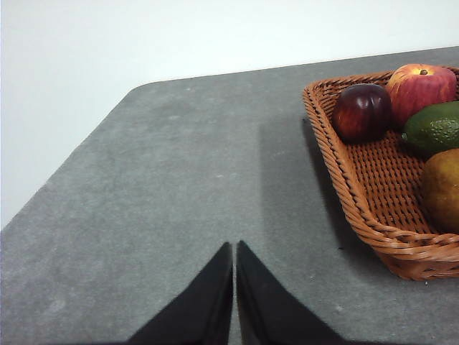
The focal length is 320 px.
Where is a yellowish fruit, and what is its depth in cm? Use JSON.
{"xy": [441, 189], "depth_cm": 23.6}
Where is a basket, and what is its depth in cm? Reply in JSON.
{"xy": [343, 173], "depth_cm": 25.2}
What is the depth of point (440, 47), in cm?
66.9
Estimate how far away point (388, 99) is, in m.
0.348
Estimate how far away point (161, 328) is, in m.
0.071
